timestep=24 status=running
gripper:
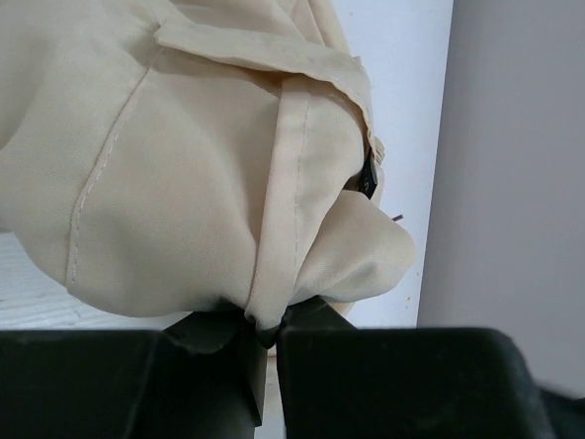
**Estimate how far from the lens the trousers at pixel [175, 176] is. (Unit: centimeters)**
10.4 cm

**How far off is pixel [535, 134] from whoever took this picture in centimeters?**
50.8 cm

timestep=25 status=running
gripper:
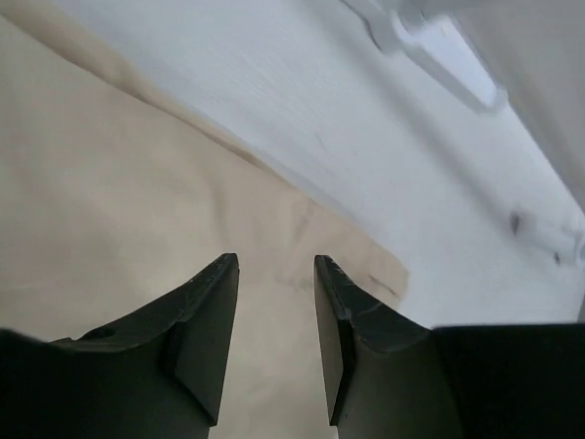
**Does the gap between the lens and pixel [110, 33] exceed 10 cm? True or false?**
true

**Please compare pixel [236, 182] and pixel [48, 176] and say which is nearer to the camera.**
pixel [48, 176]

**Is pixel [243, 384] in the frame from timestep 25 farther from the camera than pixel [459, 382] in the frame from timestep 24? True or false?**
true

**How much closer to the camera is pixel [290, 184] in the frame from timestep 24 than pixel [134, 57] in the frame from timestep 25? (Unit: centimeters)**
14.5 cm

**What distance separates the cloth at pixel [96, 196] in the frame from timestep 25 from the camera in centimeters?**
23.8 cm

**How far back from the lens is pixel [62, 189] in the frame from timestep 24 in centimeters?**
9.8 cm

